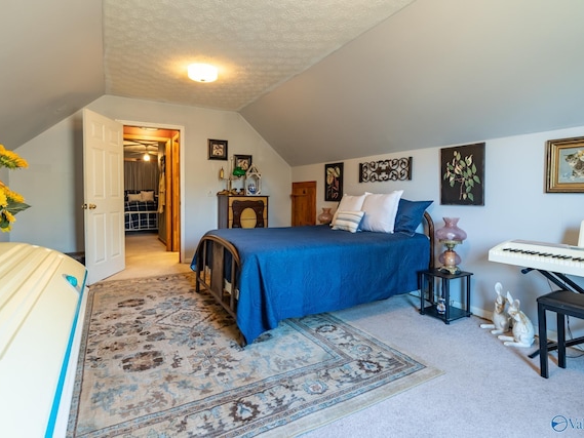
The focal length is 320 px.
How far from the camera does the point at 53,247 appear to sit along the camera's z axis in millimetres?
4247

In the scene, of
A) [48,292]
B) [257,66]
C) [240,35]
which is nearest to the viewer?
[48,292]

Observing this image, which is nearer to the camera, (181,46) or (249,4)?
(249,4)

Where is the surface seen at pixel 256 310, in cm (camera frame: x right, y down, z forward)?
(-26, 66, 230)

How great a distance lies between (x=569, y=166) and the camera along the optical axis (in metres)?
2.46

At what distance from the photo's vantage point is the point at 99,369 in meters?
1.98

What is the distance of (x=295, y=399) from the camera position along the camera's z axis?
1.74 metres

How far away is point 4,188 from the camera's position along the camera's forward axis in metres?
2.04

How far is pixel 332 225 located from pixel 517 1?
2.57m

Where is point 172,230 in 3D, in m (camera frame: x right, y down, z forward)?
(-2.24, 0.21, 5.96)

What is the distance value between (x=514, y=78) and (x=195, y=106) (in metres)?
4.16

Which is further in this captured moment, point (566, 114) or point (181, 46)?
point (181, 46)

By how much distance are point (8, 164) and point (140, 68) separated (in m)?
1.92

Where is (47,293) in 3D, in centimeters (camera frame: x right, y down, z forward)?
(-80, 25, 103)

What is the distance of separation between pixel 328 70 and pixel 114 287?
339cm

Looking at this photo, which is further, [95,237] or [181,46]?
[95,237]

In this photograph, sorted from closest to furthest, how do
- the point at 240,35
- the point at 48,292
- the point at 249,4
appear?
the point at 48,292, the point at 249,4, the point at 240,35

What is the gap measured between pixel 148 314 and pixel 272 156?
3.60 meters

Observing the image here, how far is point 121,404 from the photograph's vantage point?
65.7 inches

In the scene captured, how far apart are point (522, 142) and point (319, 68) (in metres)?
2.01

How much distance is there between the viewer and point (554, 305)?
193 cm

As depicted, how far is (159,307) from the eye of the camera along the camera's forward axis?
3.08 metres

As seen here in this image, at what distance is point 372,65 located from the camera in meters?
2.96
